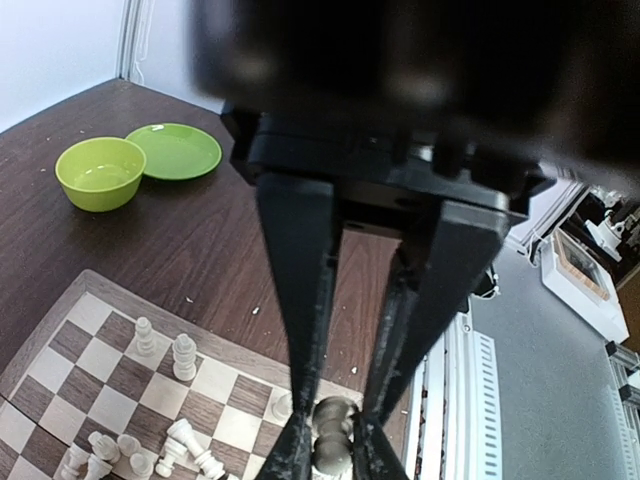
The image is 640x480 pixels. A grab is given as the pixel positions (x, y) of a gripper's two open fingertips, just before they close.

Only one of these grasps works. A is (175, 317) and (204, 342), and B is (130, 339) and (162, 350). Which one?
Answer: B

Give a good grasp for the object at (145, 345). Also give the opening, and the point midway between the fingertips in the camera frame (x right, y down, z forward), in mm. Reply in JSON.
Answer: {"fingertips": [[139, 360], [153, 327]], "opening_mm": 32, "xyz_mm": [-143, 73, 230]}

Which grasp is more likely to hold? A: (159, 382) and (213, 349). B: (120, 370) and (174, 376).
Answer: A

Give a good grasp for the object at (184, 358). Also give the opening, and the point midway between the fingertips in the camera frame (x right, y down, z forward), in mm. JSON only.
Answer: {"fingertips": [[160, 356], [207, 364]], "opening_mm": 36, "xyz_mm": [-106, 81, 223]}

